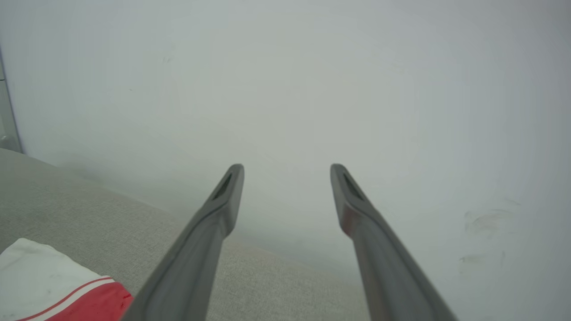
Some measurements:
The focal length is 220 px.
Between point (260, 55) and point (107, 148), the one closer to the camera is point (260, 55).
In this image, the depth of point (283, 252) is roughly 54.6 cm.
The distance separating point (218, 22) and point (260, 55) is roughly 10.6 cm.
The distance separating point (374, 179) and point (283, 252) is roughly 28.9 cm.
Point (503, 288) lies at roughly 43.8 cm from the camera.
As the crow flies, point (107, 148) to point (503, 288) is 103.4 cm.
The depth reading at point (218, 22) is 42.0 cm.
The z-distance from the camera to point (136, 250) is 29.0 cm.
